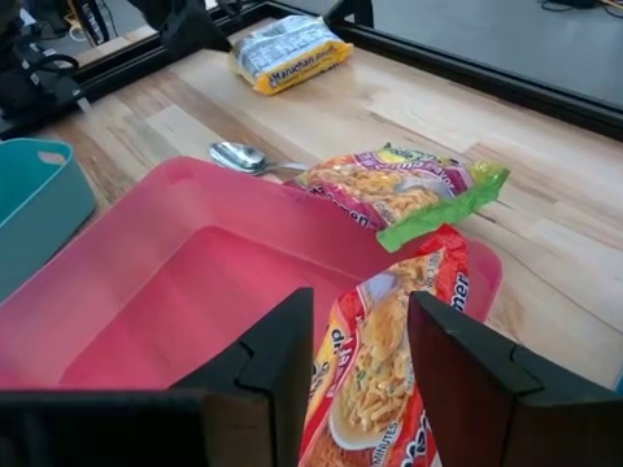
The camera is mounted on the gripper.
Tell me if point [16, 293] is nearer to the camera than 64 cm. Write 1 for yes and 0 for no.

1

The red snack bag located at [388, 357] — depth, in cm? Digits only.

17.4

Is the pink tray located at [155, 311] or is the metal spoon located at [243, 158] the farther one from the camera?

metal spoon

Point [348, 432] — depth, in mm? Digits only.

156

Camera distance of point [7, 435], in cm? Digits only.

3.5

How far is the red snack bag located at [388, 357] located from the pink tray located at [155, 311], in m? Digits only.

0.208

